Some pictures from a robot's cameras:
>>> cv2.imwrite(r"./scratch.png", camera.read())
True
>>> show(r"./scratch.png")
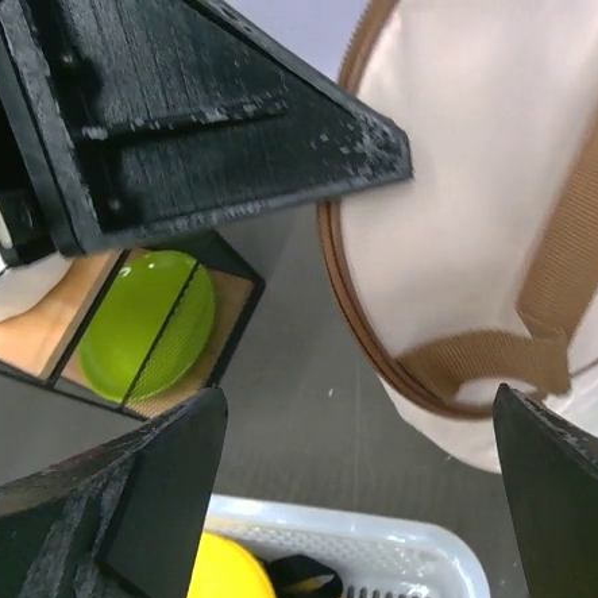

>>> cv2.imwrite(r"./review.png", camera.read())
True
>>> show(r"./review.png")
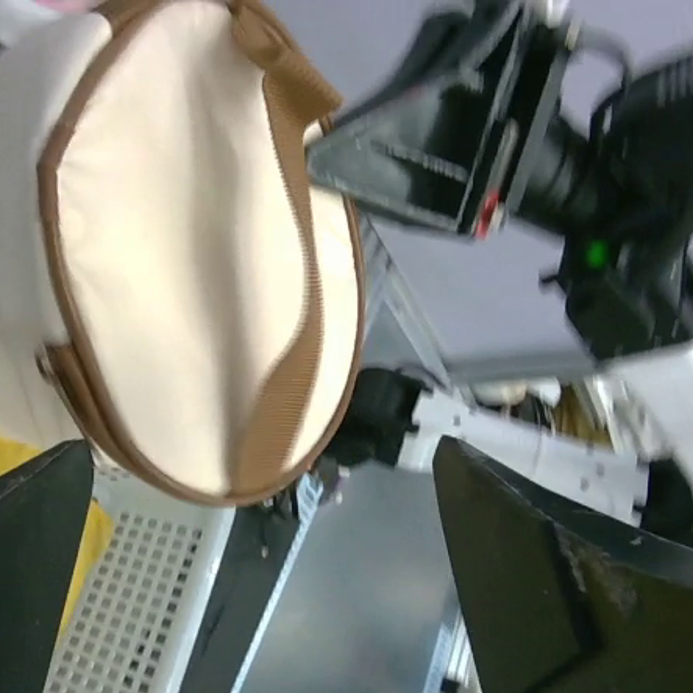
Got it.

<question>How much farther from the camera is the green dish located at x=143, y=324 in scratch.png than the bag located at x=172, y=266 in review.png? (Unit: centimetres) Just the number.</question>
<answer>29.5</answer>
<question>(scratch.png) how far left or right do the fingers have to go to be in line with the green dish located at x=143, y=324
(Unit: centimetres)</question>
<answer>left: 20.3</answer>
